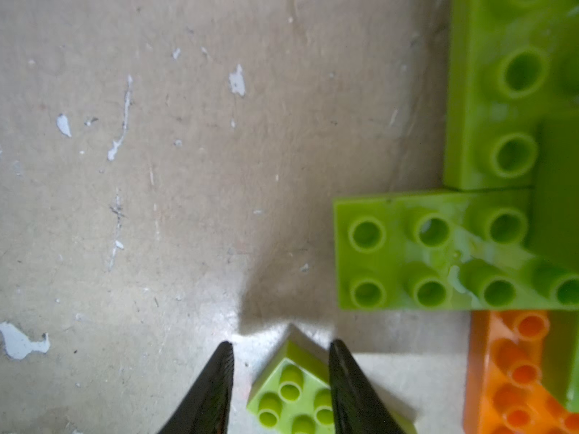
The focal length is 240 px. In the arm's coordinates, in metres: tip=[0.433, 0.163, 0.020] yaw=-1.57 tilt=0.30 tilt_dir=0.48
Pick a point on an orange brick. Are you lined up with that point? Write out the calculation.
Orange brick: at (510, 405)
Spot straight below the gripper: (280, 355)
Offset right in the image ~ 0.079 m
Offset up in the image ~ -0.007 m
Image right, in the arm's axes = (cos(yaw), sin(yaw)) = (cos(-1.57), sin(-1.57)) = (0.001, -1.000)
Image up, in the arm's axes = (-sin(yaw), cos(yaw)) = (1.000, 0.001)
Move = offset right * image right + offset up * image up = 0.079 * (0.001, -1.000) + (-0.007) * (1.000, 0.001) = (-0.007, -0.079) m
Goal = tip + move = (0.433, 0.163) + (-0.007, -0.079) = (0.426, 0.084) m
Length of the move = sqrt((-0.007)**2 + (-0.079)**2) = 0.079 m
Lined up (within 0.02 m)? 0.079 >= 0.02, so no
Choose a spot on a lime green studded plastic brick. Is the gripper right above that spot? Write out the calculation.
Lime green studded plastic brick: at (429, 250)
Spot straight below the gripper: (280, 355)
Offset right in the image ~ 0.042 m
Offset up in the image ~ 0.047 m
Image right, in the arm's axes = (cos(yaw), sin(yaw)) = (cos(-1.57), sin(-1.57)) = (0.001, -1.000)
Image up, in the arm's axes = (-sin(yaw), cos(yaw)) = (1.000, 0.001)
Move = offset right * image right + offset up * image up = 0.042 * (0.001, -1.000) + 0.047 * (1.000, 0.001) = (0.047, -0.042) m
Goal = tip + move = (0.433, 0.163) + (0.047, -0.042) = (0.480, 0.121) m
Length of the move = sqrt(0.047**2 + (-0.042)**2) = 0.063 m
Lined up (within 0.02 m)? 0.063 >= 0.02, so no
